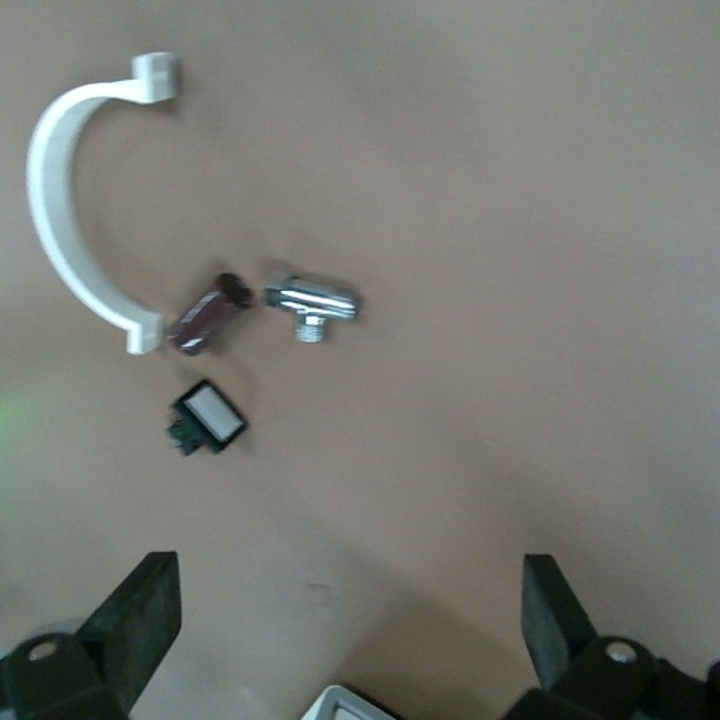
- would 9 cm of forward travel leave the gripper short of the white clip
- yes
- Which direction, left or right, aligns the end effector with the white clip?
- left
